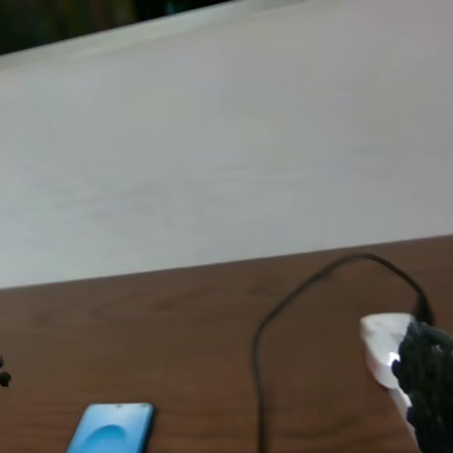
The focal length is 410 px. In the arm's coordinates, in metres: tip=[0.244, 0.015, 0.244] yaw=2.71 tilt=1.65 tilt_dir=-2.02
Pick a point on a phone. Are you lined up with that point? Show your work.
Phone: pixel (112, 432)
Going straight down, the gripper lands: below the image
Error right in the image ≈ -0.110 m
Error up in the image ≈ 0.221 m
Image right, in the arm's axes = (cos(yaw), sin(yaw)) = (cos(2.71), sin(2.71)) = (-0.908, 0.418)
Image up, in the arm's axes = (-sin(yaw), cos(yaw)) = (-0.418, -0.908)
Move = error right * image right + error up * image up = -0.110 * (-0.908, 0.418) + 0.221 * (-0.418, -0.908) = (0.008, -0.247) m
Goal = tip + move = (0.244, 0.015) + (0.008, -0.247) = (0.252, -0.232) m
Length of the move = sqrt(0.008^2 + (-0.247)^2) = 0.247 m
Lined up (within 0.02 m)? 0.247 >= 0.02, so no
